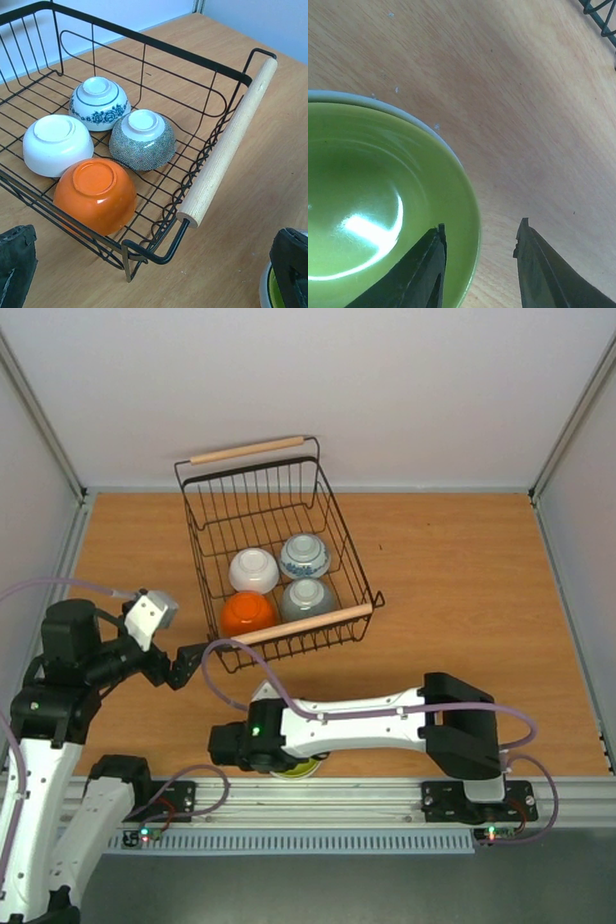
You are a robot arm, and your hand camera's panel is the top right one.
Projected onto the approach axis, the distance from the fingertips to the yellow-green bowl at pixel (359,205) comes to 1.7 inches.
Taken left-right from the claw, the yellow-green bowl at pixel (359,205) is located 2.7 inches left.
